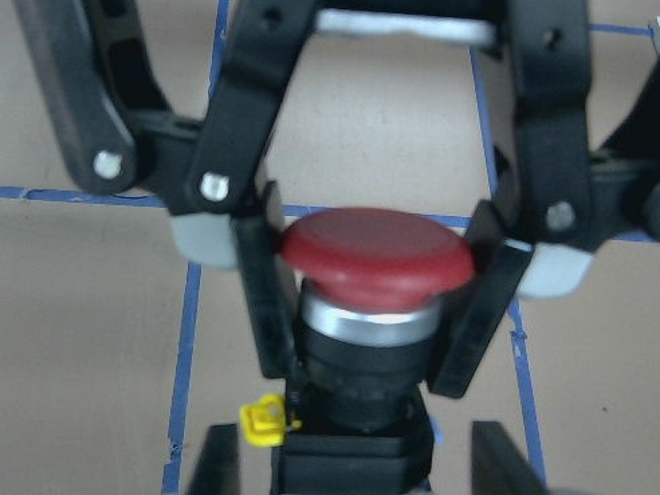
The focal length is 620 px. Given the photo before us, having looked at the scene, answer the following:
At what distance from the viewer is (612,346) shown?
47.1 cm

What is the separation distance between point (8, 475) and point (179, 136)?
0.35m

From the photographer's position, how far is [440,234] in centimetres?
12.5

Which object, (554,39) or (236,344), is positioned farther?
(236,344)

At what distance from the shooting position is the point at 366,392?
12.5 cm

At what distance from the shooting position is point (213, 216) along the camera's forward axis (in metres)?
0.12

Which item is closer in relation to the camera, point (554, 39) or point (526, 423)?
point (554, 39)

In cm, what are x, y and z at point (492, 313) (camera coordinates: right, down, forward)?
(3.2, 1.3, 12.3)

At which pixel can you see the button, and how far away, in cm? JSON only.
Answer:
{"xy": [374, 260], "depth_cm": 11.4}

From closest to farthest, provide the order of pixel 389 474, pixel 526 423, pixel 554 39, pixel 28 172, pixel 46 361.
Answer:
pixel 554 39 < pixel 389 474 < pixel 46 361 < pixel 526 423 < pixel 28 172

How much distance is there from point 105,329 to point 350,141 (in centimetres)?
24.7

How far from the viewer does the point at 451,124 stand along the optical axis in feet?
1.79

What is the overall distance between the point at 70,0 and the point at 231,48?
0.03 m

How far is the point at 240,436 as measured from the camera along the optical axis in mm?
403

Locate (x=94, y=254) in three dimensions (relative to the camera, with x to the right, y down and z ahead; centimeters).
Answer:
(-17.1, 0.5, 44.5)

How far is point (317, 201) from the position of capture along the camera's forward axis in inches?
19.40

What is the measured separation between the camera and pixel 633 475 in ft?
1.41

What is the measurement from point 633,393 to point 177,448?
32.1cm
